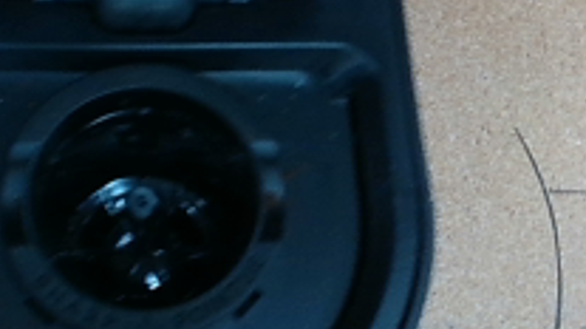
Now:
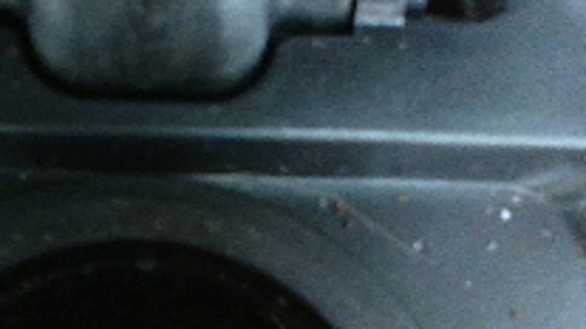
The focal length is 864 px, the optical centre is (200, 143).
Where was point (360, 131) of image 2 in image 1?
[233, 43]
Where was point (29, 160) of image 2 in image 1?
[94, 64]
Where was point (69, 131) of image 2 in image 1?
[113, 47]
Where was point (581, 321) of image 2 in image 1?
[333, 123]
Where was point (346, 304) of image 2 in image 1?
[230, 110]
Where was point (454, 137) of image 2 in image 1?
[271, 44]
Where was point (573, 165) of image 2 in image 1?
[323, 56]
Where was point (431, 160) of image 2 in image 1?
[265, 57]
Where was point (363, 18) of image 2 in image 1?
out of view
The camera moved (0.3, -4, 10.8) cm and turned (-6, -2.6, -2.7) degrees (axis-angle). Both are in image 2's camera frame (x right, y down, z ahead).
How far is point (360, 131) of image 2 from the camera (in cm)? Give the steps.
In image 1: (233, 43)
Lens distortion: small
With the camera's turn undone = (233, 43) rotated by (6, 2.6, 2.7) degrees = (280, -48)
Shift in y = -48 - 131 = -179 px
Pixels from centre = -48 - 143 = -191 px
Depth = (focal length * move down - pixels from centre * move ahead) / shift = (864 * (-4) - (-191) * 10.8) / (-179) = (-3456 - (-2062.8)) / (-179) = -1393.2 / (-179) = 7.8 cm
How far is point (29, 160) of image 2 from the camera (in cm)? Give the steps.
In image 1: (94, 64)
Lens distortion: small
With the camera's turn undone = (94, 64) rotated by (6, 2.6, 2.7) degrees = (138, -32)
Shift in y = -32 - 160 = -192 px
Pixels from centre = -32 - 143 = -175 px
Depth = (focal length * move down - pixels from centre * move ahead) / shift = (864 * (-4) - (-175) * 10.8) / (-192) = (-3456 - (-1890)) / (-192) = -1566 / (-192) = 8.2 cm
